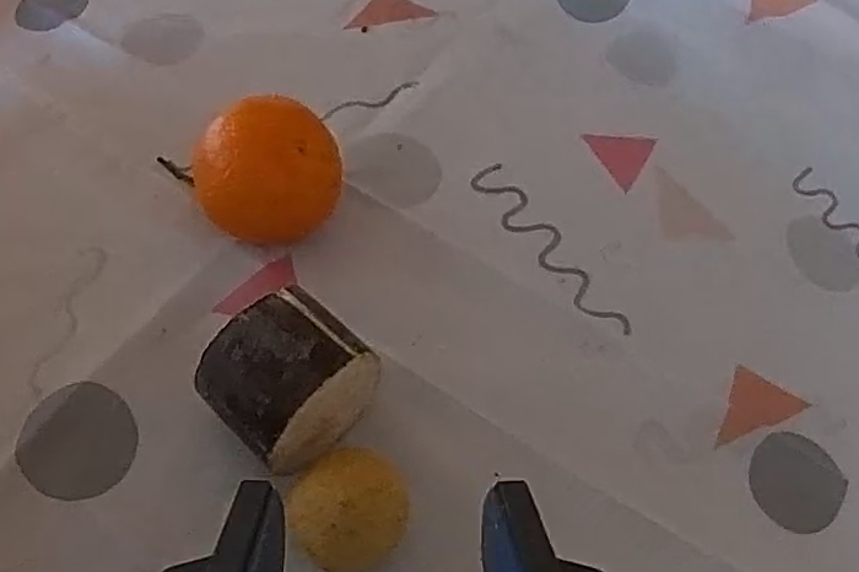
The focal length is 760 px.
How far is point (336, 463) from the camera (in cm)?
15.6
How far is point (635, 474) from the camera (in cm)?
17.7
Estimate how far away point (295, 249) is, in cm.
20.8
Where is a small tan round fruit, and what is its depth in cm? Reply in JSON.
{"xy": [346, 505], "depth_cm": 15.0}
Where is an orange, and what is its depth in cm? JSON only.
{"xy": [264, 161], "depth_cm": 18.7}
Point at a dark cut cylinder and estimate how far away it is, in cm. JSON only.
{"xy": [285, 372], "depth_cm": 15.3}
